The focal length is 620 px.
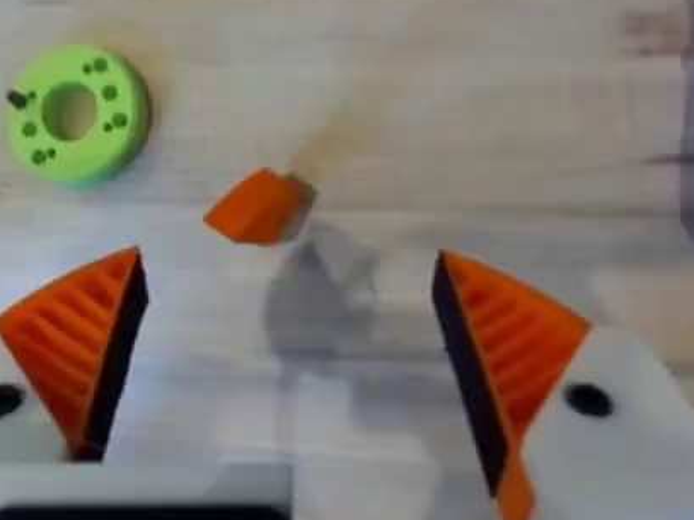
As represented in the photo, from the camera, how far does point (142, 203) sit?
382 millimetres

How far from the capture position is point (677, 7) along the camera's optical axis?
0.36 metres

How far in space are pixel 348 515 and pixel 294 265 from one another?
0.15 meters

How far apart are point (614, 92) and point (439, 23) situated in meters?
0.11

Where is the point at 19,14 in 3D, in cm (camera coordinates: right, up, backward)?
(-21.9, 16.5, -39.1)

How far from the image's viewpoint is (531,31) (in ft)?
1.21

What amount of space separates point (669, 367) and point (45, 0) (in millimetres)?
440

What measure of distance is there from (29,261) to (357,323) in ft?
0.70

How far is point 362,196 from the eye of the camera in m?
0.37

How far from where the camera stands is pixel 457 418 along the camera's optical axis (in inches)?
14.51

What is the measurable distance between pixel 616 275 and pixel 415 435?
0.470 ft

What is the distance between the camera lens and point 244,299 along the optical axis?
1.237ft

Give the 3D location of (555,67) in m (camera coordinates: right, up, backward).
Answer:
(0.118, 0.111, -0.367)

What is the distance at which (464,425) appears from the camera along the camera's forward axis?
0.37 meters

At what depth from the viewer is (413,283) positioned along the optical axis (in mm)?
370

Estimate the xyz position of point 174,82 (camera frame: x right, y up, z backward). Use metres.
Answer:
(-0.109, 0.113, -0.382)

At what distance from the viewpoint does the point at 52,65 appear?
0.37 meters

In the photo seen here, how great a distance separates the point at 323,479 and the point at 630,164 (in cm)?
25.0
